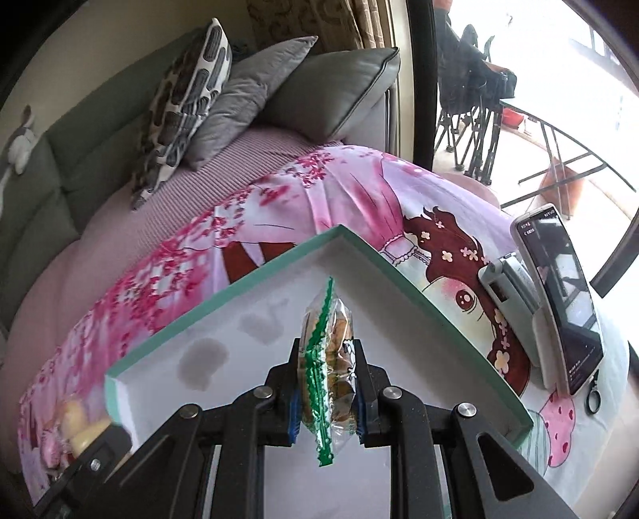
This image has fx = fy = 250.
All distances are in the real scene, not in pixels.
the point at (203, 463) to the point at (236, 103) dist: 565 mm.
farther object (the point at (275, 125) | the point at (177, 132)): The point at (275, 125).
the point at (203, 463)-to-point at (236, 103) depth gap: 338 mm.
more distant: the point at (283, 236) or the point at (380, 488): The point at (283, 236).
